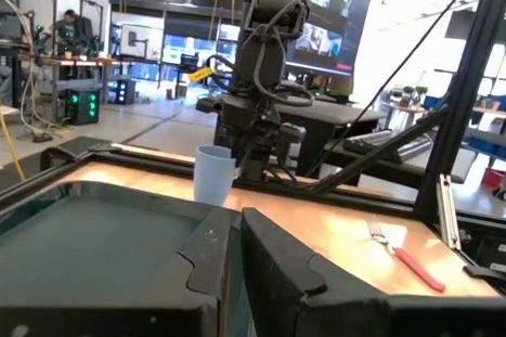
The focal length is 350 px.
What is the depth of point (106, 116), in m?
4.940
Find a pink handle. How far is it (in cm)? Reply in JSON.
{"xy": [410, 261], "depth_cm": 53.9}
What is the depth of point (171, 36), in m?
5.371
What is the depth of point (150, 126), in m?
4.639
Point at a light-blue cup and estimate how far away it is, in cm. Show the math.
Position in the image: (215, 164)
Endpoints: (209, 203), (217, 146)
Size in pixels = sqrt((217 - 209)^2 + (203 - 146)^2) = 58 px
Actual size ≈ 10.4 cm
Distance = focal length * actual size / size in pixels = 350 * 10.4 / 58 = 62.8 cm
